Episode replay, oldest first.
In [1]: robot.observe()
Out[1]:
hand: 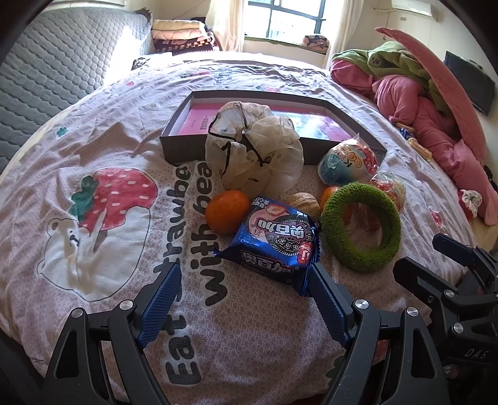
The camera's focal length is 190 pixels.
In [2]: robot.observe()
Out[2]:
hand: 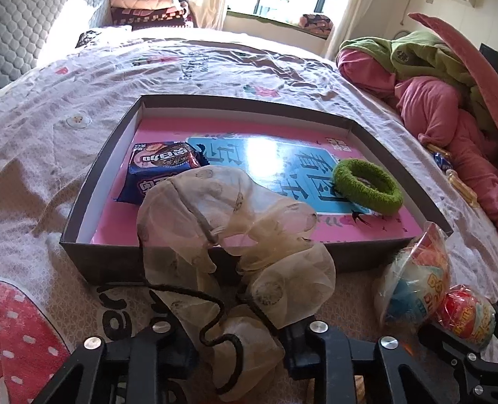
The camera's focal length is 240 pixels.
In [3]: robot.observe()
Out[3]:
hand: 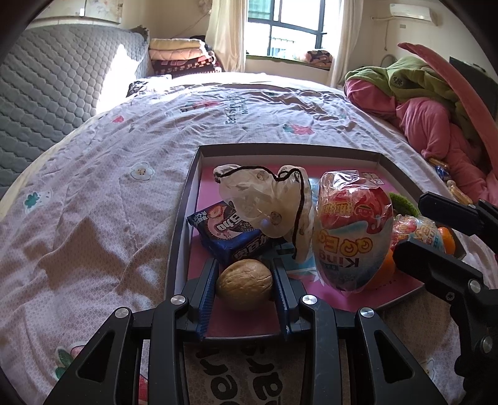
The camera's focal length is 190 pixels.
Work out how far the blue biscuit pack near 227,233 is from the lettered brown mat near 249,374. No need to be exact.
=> 97 millimeters
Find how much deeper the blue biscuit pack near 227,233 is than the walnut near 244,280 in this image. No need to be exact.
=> 40 millimeters
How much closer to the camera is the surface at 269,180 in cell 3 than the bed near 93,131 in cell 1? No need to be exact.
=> 127 millimeters
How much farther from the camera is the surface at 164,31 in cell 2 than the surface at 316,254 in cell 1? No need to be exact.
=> 792 millimeters
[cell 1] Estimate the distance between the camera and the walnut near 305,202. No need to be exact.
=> 162 millimeters
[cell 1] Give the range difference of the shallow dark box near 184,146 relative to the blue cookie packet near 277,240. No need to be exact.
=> 67 millimeters
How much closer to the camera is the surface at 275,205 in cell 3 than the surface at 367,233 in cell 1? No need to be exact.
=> 47 millimeters
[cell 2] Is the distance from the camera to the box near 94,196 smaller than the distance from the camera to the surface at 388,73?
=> yes
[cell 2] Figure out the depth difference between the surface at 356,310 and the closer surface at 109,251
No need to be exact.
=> 36 millimeters
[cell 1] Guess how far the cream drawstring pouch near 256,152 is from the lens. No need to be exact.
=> 151 millimeters
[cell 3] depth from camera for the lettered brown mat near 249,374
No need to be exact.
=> 85 millimeters
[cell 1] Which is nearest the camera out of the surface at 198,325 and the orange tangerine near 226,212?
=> the surface at 198,325
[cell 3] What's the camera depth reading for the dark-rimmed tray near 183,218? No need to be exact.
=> 156 millimeters
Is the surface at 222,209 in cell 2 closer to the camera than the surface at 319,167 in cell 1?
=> yes
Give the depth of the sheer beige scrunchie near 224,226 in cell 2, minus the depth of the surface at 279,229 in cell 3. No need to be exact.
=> -28 millimeters
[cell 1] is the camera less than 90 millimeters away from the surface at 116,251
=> no
